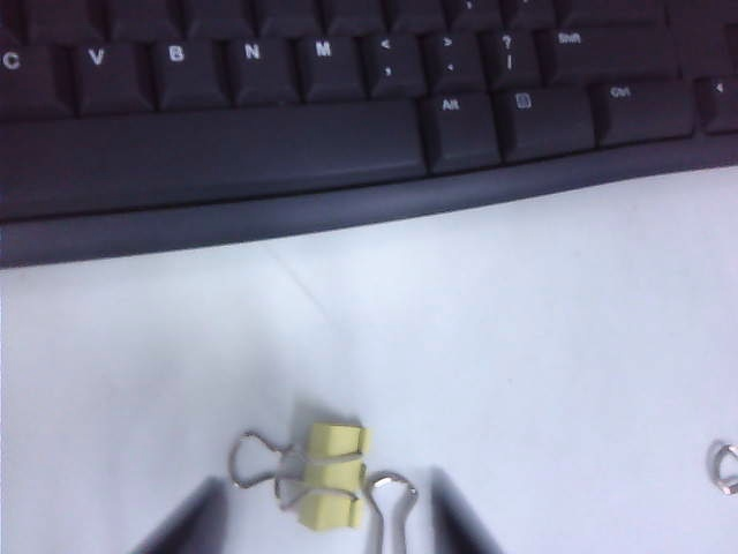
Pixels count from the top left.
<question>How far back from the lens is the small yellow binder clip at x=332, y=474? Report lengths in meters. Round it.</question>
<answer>0.14 meters</answer>
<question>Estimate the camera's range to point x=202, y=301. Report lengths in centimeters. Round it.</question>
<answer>14 centimeters</answer>
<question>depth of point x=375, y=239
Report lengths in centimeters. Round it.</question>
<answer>16 centimeters</answer>
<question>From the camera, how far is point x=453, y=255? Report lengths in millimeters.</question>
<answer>161 millimeters</answer>
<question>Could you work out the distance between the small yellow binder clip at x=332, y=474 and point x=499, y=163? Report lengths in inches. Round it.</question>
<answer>4 inches</answer>
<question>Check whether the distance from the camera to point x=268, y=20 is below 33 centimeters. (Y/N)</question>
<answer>Y</answer>
